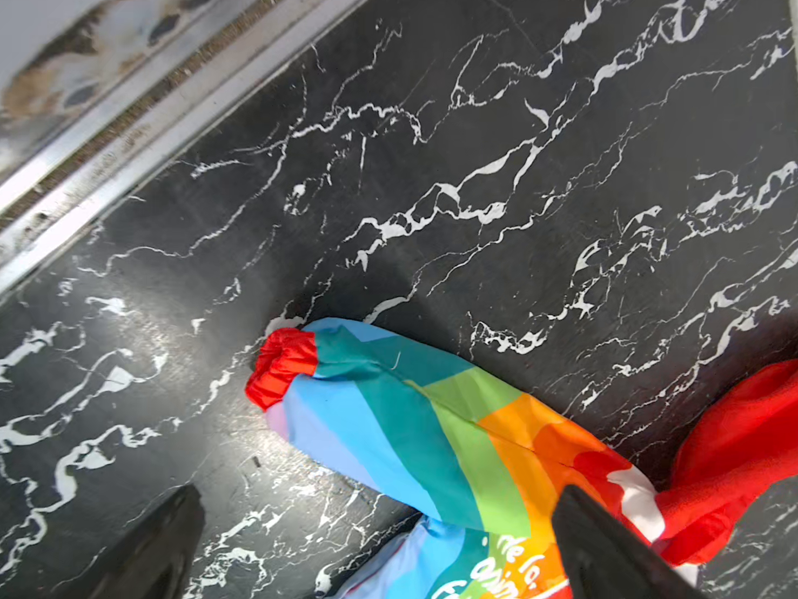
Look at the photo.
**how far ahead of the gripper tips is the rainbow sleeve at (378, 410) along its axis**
Around 4.1 in to go.

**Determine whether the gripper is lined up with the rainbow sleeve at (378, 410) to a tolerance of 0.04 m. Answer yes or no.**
No.

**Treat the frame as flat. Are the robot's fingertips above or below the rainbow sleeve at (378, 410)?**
The robot's fingertips appear below the rainbow sleeve at (378, 410) in the frame.

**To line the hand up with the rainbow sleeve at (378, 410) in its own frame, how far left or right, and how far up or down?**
The gripper should go 0.1 in to the left and 2.6 in down.

